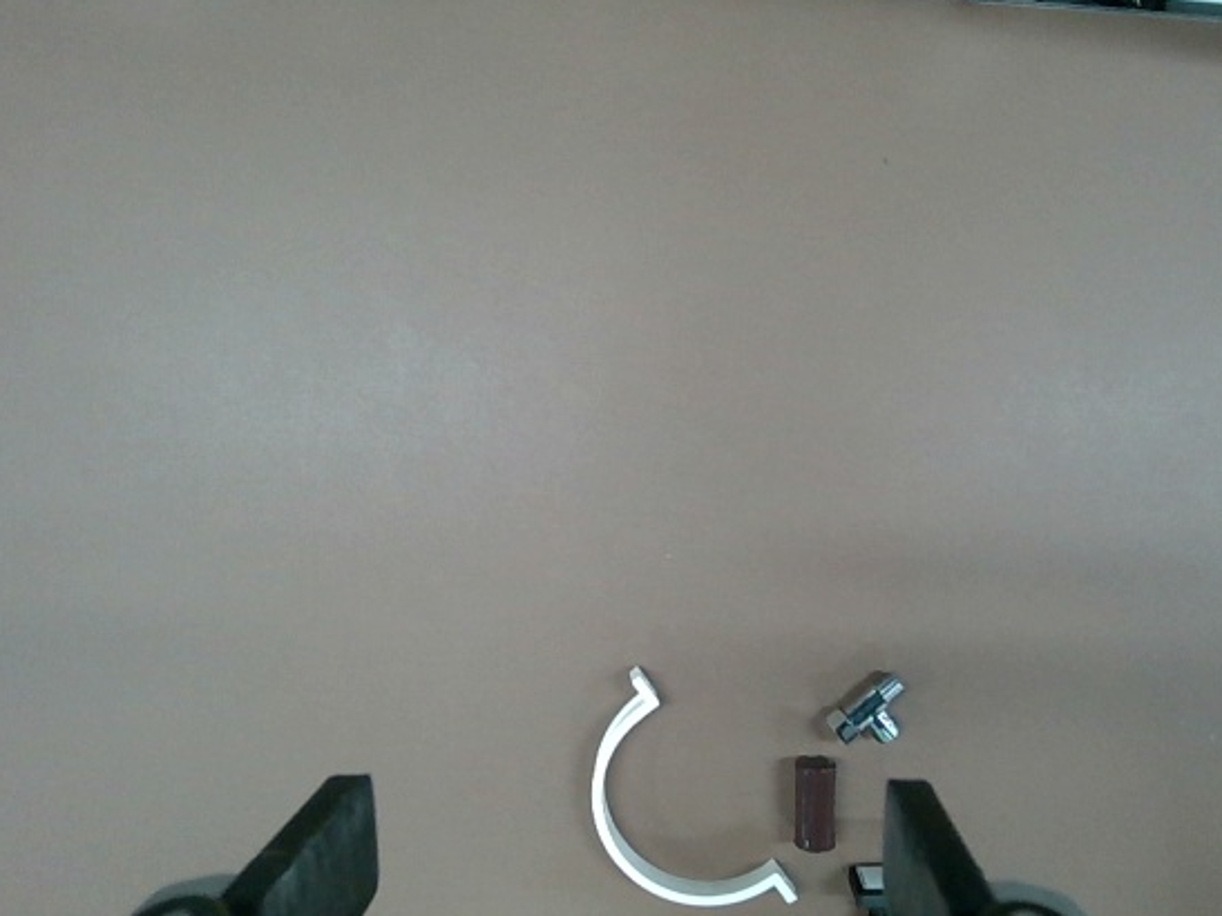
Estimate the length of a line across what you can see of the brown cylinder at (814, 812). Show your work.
Actual size ≈ 6.7 cm
Edges: (813, 852), (816, 756)
Apparent size = √((816 − 813)² + (852 − 756)²) = 96 px
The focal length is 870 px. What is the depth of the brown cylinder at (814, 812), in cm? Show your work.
Distance = focal length × actual size ÷ apparent size = 870 × 6.7 ÷ 96 = 60.7 cm
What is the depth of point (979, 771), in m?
0.637
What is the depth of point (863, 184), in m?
0.616
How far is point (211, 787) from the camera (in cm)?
62.0
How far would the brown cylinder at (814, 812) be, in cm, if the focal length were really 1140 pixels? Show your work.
Distance = focal length × actual size ÷ apparent size = 1140 × 6.7 ÷ 96 = 79.6 cm
